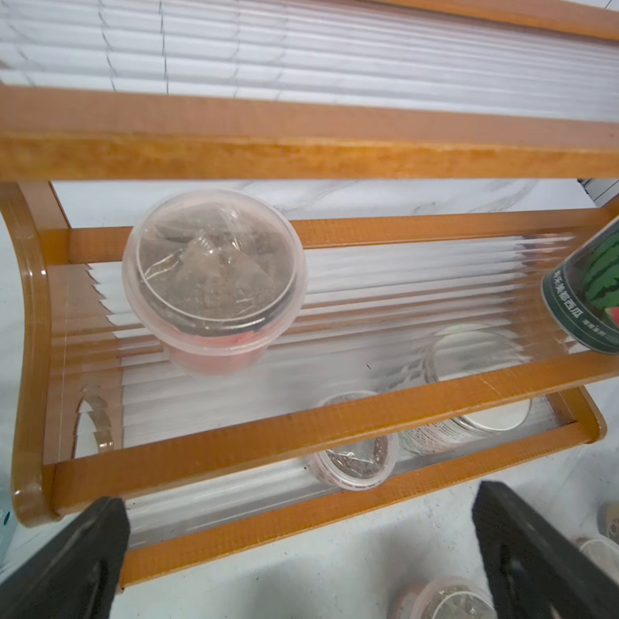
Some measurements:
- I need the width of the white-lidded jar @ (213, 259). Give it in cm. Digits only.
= 7.8
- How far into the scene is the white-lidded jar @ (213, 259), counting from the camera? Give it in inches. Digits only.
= 5.9
